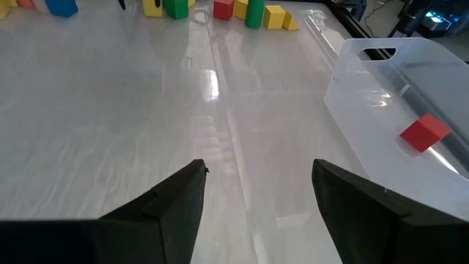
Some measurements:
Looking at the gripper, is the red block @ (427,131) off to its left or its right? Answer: right
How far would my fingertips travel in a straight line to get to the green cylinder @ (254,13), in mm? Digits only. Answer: 397
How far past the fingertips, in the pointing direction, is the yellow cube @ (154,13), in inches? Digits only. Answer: 15.3
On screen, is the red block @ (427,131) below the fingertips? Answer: no
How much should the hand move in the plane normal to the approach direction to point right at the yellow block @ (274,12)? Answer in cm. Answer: right: 6.3; up: 10.9
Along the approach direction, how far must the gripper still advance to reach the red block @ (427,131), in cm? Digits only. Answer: 16.0
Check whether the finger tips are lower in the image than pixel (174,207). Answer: no
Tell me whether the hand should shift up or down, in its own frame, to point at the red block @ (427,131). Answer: down
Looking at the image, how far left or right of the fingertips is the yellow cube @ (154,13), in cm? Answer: left: 15.8
